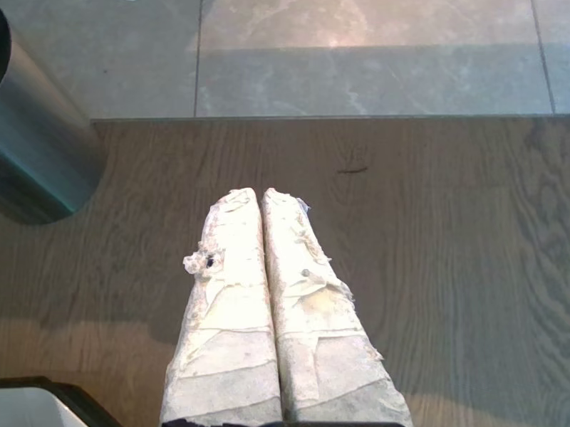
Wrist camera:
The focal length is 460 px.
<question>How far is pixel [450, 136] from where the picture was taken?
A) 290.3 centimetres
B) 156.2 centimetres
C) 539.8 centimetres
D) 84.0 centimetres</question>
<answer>D)</answer>
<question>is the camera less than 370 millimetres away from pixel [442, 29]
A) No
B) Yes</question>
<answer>A)</answer>
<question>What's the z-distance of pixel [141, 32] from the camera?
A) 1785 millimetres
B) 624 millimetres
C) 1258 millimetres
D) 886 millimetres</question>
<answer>D)</answer>
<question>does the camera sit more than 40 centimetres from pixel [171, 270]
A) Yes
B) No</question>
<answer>A)</answer>
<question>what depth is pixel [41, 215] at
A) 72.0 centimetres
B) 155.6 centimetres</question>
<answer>A)</answer>
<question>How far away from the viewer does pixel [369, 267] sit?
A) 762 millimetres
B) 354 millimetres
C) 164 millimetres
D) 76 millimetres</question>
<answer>A)</answer>
